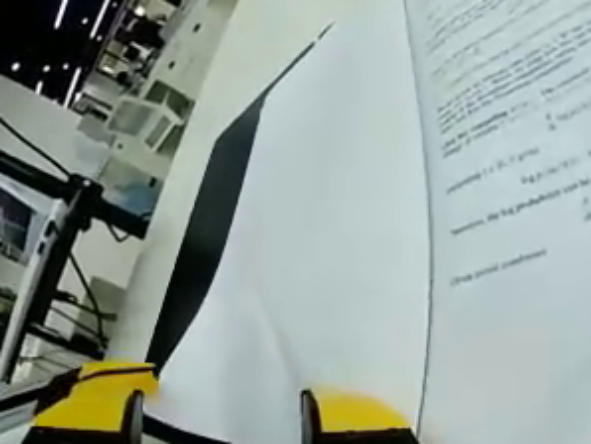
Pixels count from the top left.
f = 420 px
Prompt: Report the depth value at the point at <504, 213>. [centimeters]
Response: That's 11.6 cm.

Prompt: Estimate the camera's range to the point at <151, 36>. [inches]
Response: Depth: 174.1 in.

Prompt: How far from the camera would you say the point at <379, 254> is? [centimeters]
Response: Approximately 15.7 cm.

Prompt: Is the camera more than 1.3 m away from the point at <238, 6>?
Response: no

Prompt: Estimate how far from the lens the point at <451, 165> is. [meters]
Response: Around 0.144 m.

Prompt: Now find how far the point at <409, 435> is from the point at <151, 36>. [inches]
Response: Straight line: 203.4 in.

